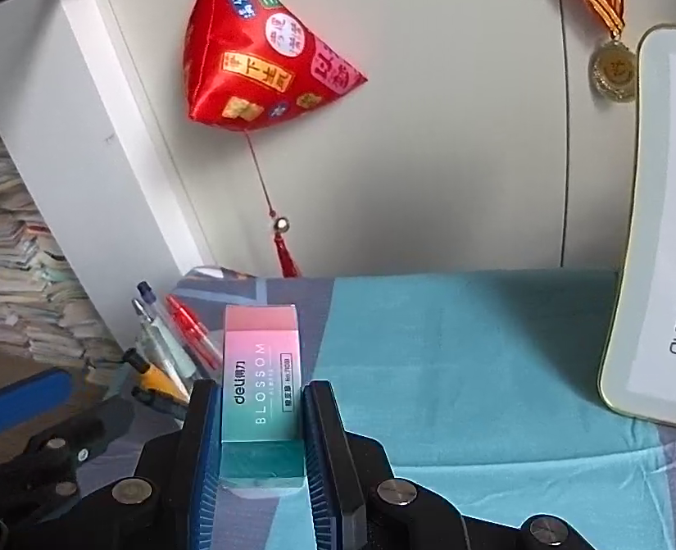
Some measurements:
Input: What's the range from the camera to the spot at (x=211, y=215)? [mm] A rough figure will do. Leave out the unit.
Output: 721
Input: Say which is nearer to the lens: the spot at (x=389, y=496) or the spot at (x=417, y=459).
Output: spot at (x=389, y=496)
Input: How far into the scene is the spot at (x=338, y=331), counting from the camera? [mm] A rough figure will do. Leave out the unit.
Output: 406
Input: Estimate how far from the lens the spot at (x=488, y=462) is. [mm] A rough figure will do. Leave out the unit.
Output: 292
